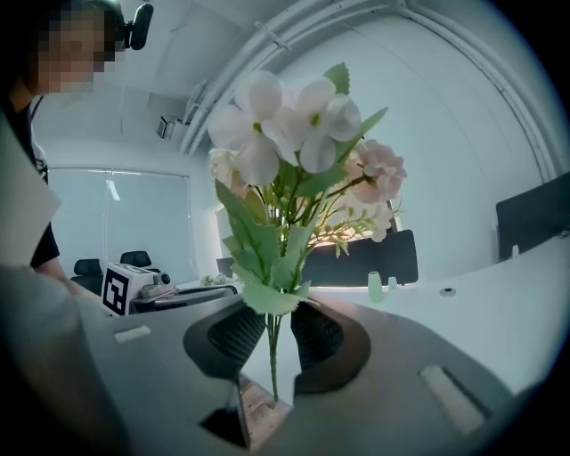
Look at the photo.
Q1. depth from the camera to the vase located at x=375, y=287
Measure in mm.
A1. 426 millimeters

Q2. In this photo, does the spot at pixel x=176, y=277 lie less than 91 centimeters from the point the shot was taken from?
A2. Nope

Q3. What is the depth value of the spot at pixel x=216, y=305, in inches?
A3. 2.8 inches

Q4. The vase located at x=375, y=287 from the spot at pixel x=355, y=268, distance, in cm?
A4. 15.8 centimeters

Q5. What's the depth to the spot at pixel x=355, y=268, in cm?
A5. 58.1 centimeters

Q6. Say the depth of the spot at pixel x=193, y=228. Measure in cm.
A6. 174.1 centimeters

